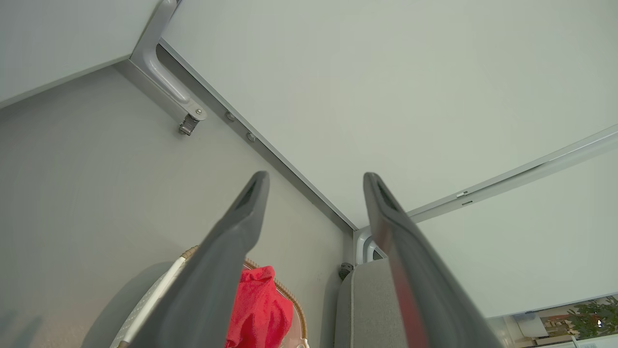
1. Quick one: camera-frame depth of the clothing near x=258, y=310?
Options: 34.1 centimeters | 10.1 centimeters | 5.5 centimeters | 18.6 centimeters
34.1 centimeters
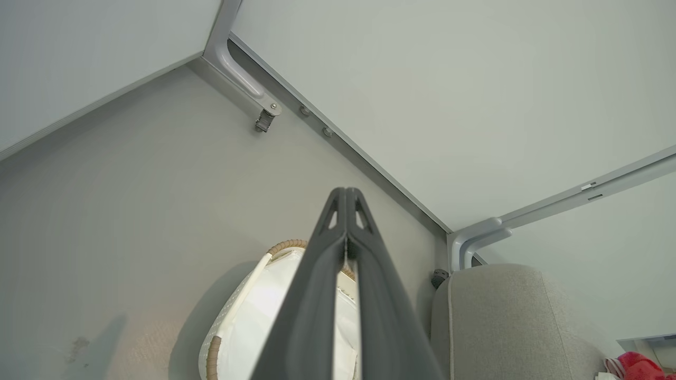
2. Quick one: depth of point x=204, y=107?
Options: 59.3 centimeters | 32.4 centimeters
59.3 centimeters
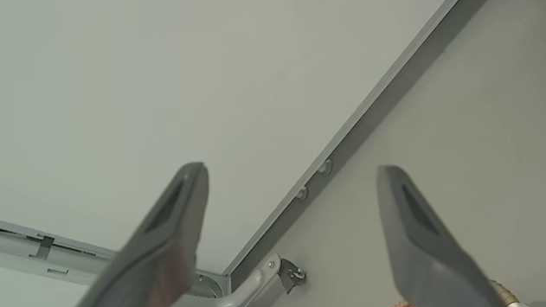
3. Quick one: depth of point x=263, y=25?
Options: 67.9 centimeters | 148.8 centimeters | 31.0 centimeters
67.9 centimeters
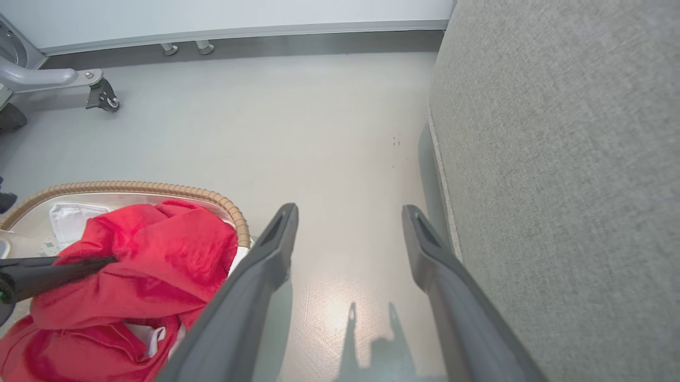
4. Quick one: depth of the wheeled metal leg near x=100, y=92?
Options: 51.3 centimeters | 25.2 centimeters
51.3 centimeters
